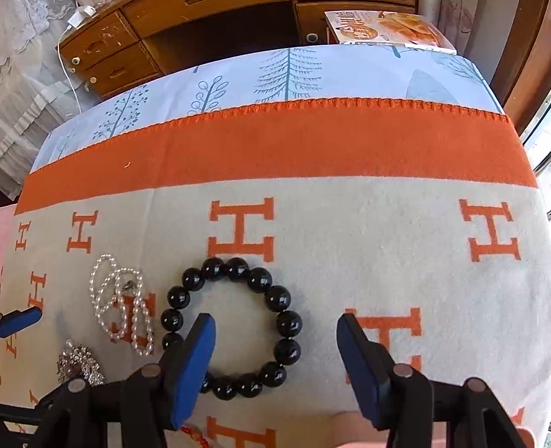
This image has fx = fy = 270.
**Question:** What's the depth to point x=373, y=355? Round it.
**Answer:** 8 centimeters

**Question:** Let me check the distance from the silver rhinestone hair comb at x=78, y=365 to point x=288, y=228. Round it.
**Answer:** 21 centimeters

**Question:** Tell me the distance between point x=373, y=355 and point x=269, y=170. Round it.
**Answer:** 14 centimeters

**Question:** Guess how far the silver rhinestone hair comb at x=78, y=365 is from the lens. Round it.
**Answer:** 16 centimeters

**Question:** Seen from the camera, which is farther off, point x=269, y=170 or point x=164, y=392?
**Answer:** point x=269, y=170

